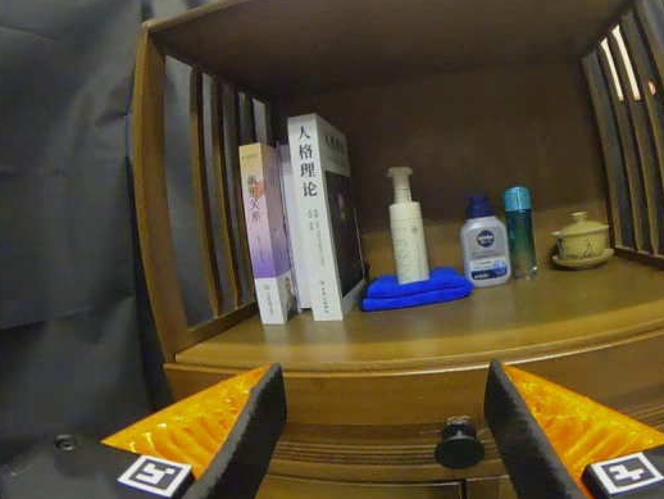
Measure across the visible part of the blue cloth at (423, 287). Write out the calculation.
Real size ≈ 12.6 cm
Edges: (365, 295), (469, 281)
Size in the image = sqrt((469 - 365)^2 + (295 - 281)^2) = 105 px
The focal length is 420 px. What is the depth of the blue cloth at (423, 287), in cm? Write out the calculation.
Distance = focal length * real size / size in the image = 420 * 12.6 / 105 = 50.4 cm
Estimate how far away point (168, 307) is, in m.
0.347
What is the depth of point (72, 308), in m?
0.640
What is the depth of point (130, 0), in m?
0.972
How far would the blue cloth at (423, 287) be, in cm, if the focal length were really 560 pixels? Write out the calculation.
Distance = focal length * real size / size in the image = 560 * 12.6 / 105 = 67.2 cm
